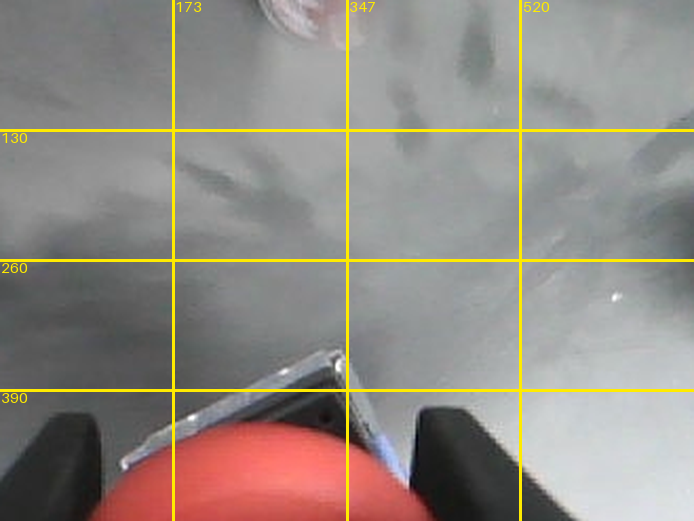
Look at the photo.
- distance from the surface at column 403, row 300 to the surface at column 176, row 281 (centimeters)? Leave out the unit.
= 5.2
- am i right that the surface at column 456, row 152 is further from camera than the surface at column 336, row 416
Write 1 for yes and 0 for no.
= 1
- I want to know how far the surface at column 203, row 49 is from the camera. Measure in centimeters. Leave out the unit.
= 24.8
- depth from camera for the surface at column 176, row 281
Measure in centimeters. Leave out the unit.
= 23.5
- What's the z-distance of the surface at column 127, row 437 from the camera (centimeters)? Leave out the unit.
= 22.7
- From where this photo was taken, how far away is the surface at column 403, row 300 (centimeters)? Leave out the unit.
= 23.9
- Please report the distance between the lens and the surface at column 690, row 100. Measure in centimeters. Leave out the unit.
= 25.6
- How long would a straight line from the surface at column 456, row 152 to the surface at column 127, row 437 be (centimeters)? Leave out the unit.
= 10.0
